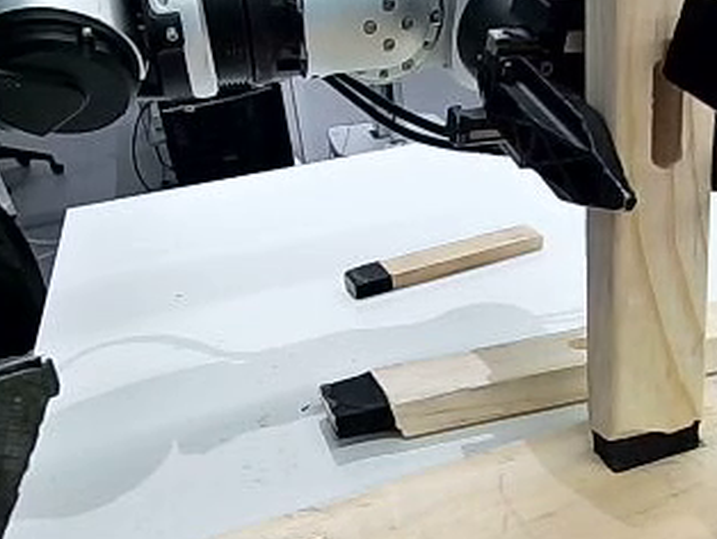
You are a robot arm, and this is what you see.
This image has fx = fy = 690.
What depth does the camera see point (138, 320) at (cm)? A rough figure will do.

47 centimetres

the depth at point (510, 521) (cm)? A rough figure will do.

24 centimetres

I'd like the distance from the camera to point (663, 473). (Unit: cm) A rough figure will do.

25 centimetres

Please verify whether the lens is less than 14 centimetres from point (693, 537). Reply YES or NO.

NO

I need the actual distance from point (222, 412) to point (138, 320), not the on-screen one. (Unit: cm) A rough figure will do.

14 centimetres

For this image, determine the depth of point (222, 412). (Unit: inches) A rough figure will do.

14 inches

